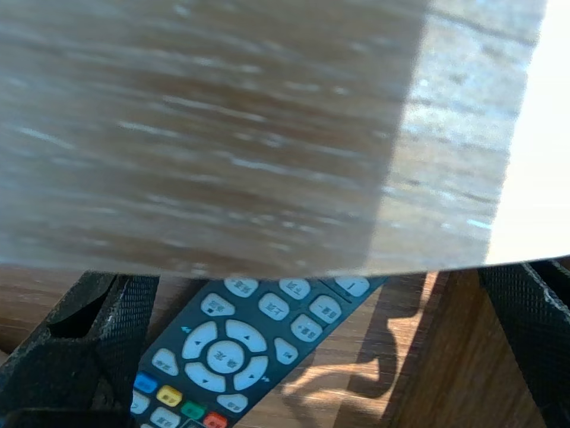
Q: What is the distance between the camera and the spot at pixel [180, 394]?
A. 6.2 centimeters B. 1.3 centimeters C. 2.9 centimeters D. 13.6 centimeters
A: D
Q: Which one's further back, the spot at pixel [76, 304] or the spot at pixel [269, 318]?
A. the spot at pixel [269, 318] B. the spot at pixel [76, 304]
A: A
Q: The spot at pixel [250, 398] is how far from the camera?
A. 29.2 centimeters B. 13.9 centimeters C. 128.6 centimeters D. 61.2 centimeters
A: B
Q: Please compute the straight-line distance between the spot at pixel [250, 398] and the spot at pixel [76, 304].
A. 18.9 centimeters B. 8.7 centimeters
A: B
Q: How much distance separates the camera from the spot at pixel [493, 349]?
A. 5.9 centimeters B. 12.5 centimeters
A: B
